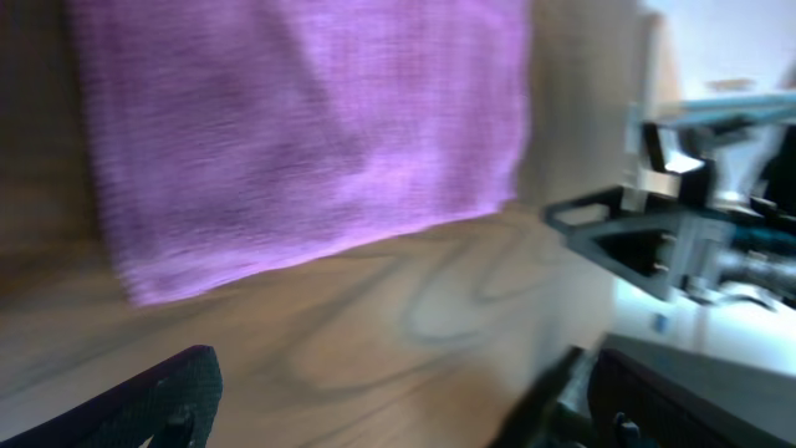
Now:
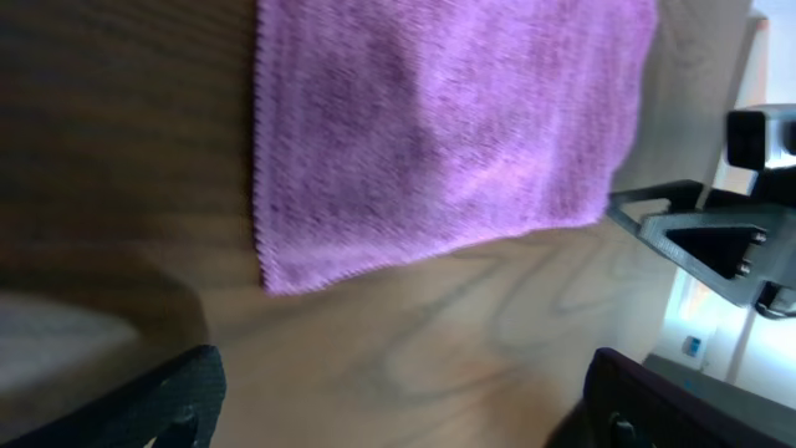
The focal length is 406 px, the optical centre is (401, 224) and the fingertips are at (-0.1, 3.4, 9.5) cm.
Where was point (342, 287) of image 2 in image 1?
[216, 294]
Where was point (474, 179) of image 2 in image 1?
[349, 184]
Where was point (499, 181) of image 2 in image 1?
[379, 183]
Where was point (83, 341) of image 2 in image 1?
out of view
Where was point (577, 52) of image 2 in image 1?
[447, 63]
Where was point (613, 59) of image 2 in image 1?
[488, 66]
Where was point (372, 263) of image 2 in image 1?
[251, 268]
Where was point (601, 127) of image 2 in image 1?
[483, 126]
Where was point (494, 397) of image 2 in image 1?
[425, 388]
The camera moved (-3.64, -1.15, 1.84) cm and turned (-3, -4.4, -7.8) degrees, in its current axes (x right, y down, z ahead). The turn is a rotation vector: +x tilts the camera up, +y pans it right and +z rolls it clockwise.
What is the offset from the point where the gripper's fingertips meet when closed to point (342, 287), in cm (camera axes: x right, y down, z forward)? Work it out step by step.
Same point in image 1: (216, 294)
Lens distortion: small
Corrected for the turn = (216, 294) rotated by (3, 4.4, 7.8) degrees = (247, 248)
Shift in x = 247 - 342 = -95 px
Pixels from centre = 247 - 401 = -154 px
Depth = (focal length * move right - pixels from centre * move ahead) / shift = (406 * (-3.64) - (-154) * 1.84) / (-95) = (-1477.84 - (-283.36)) / (-95) = -1194.48 / (-95) = 12.6 cm
Right of the camera = (x - centre x) * depth / focal length = (342 - 401) * 12.6 / 406 = -1.8 cm
Down from the camera = (y - centre y) * depth / focal length = (287 - 224) * 12.6 / 406 = 2.0 cm
From the fingertips = (right, down, depth) - fingertips = (-1.8, 2.0, 12.6) - (-0.1, 3.4, 9.5) = (-1.7, -1.4, 3.1) cm
Between the fingers? no
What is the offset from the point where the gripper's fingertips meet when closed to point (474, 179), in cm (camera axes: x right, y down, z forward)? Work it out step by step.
Same point in image 1: (349, 184)
Lens distortion: small
Corrected for the turn = (349, 184) rotated by (3, 4.4, 7.8) degrees = (387, 158)
Shift in x = 387 - 474 = -87 px
Pixels from centre = 387 - 401 = -14 px
Depth = (focal length * move right - pixels from centre * move ahead) / shift = (406 * (-3.64) - (-14) * 1.84) / (-87) = (-1477.84 - (-25.76)) / (-87) = -1452.08 / (-87) = 16.7 cm
Right of the camera = (x - centre x) * depth / focal length = (474 - 401) * 16.7 / 406 = 3.0 cm
Down from the camera = (y - centre y) * depth / focal length = (179 - 224) * 16.7 / 406 = -1.9 cm
From the fingertips = (right, down, depth) - fingertips = (3.0, -1.9, 16.7) - (-0.1, 3.4, 9.5) = (3.1, -5.3, 7.2) cm
Between the fingers? no
